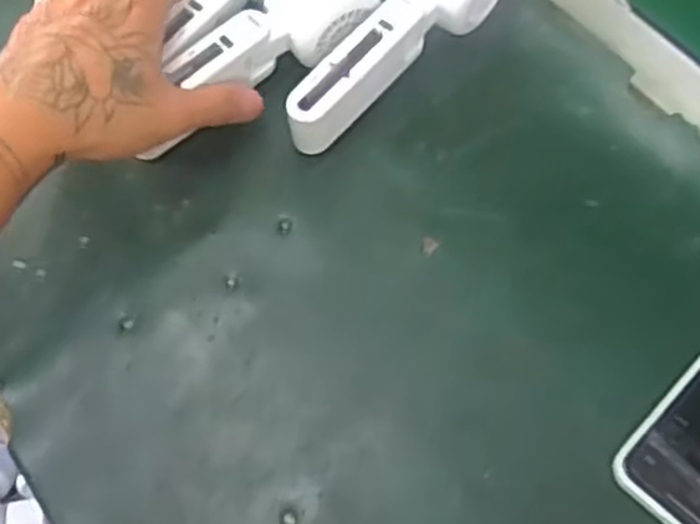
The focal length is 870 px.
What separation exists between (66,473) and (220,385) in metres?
0.088

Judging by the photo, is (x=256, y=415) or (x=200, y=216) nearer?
(x=256, y=415)

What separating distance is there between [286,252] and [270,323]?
0.042 meters

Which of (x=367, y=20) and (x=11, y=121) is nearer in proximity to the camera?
(x=11, y=121)

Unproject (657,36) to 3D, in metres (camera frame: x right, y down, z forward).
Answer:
(0.188, -0.140, 0.559)

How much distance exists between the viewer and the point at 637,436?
431 millimetres

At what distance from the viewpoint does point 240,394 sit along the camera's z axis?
441 millimetres

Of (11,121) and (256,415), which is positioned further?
(256,415)

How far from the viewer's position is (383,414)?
1.416ft

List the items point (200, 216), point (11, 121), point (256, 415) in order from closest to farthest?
point (11, 121) → point (256, 415) → point (200, 216)

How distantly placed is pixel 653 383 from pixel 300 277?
0.598 ft

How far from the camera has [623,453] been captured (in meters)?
0.428

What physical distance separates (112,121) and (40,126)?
0.038 m

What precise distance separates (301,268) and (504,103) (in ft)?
0.529

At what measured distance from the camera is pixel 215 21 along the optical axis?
1.630 ft

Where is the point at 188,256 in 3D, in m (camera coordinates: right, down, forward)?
(-0.091, -0.003, 0.474)

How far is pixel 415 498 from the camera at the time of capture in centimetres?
41.6

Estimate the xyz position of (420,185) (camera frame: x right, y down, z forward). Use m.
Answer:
(0.038, -0.043, 0.493)

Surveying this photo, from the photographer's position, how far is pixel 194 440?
1.418 feet

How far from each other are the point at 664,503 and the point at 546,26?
0.278m

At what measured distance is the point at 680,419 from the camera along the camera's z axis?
1.423ft

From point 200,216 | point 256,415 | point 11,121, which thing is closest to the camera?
point 11,121

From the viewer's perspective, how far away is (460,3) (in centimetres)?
50.7
